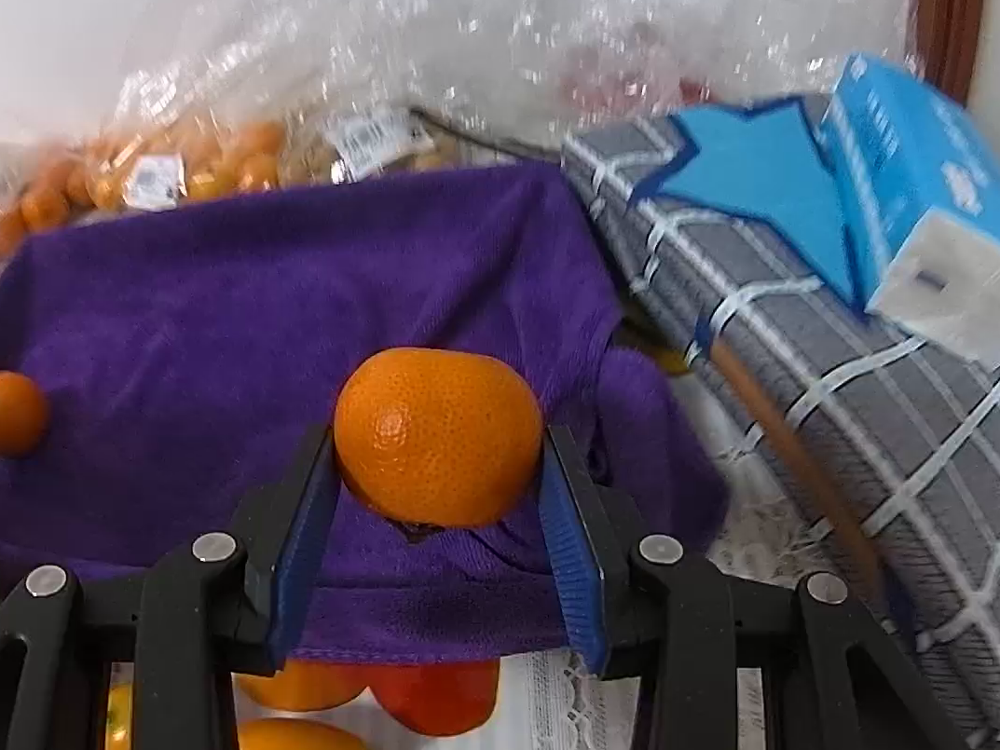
**Question:** Judging by the image, how wide do you think the large orange oval fruit at (438,435) is? A rough figure will do. Tell me briefly.
**Answer:** The estimated width of the large orange oval fruit at (438,435) is 4 centimeters.

**Question:** Camera distance of the large orange oval fruit at (438,435)? A rough figure will do. Tell me briefly.
**Answer:** The z-distance from the camera to the large orange oval fruit at (438,435) is 10 centimeters.

